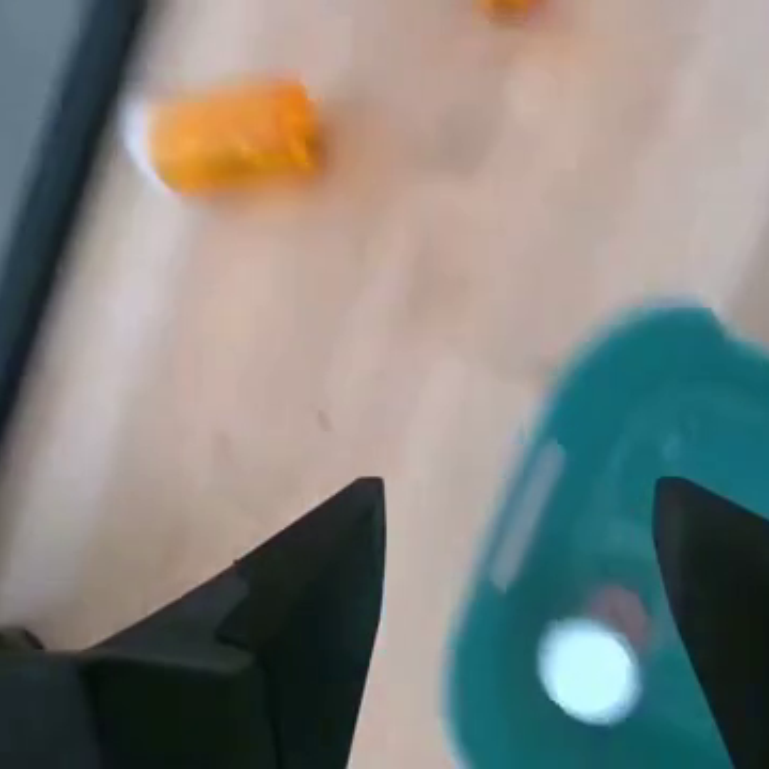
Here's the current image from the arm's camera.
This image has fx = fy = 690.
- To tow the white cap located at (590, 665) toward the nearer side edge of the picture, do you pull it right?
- yes
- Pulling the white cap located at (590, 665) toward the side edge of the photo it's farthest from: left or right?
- left
